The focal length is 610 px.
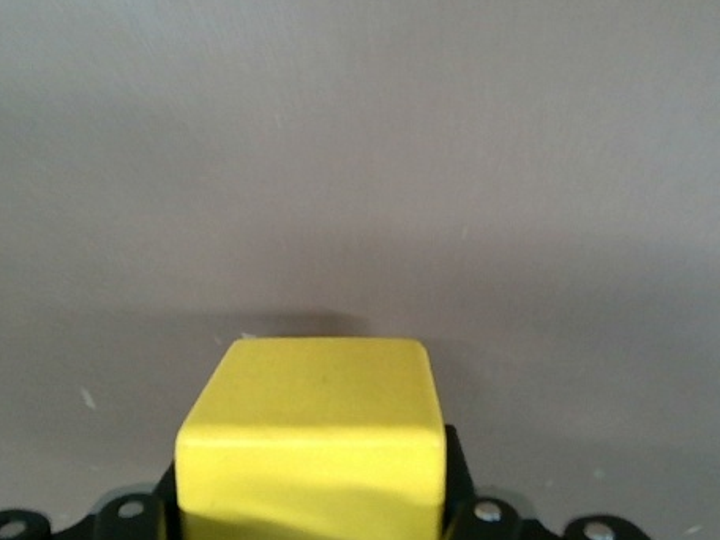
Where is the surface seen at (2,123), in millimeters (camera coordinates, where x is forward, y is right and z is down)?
(170, -101, -41)

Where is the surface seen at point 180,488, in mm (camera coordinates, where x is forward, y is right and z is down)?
(118, -34, 41)

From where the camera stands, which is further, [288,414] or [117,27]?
[117,27]

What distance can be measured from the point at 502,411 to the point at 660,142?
9.0 cm

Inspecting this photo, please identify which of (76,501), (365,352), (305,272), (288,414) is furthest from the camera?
(76,501)

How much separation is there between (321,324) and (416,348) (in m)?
0.03

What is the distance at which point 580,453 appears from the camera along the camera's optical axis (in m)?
0.19

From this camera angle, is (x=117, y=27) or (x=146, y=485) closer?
(x=117, y=27)

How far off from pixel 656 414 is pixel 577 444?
25mm

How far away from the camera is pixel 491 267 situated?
176 mm

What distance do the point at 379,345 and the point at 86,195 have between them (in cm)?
9.4

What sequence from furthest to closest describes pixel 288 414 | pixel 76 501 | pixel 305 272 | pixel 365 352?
pixel 76 501 → pixel 305 272 → pixel 365 352 → pixel 288 414

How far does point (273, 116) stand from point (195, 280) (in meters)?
0.05

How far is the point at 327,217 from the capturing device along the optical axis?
6.85 inches

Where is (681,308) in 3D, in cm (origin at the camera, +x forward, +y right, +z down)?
(17.8, 9.4, 1.1)

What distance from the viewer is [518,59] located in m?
0.16

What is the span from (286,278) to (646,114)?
11.1 cm

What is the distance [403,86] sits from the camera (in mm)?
164

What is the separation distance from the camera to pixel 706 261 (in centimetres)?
17.4

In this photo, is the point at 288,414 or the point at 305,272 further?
the point at 305,272

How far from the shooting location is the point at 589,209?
6.75 inches

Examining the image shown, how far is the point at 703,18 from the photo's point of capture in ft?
0.52

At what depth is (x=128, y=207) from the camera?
0.17m
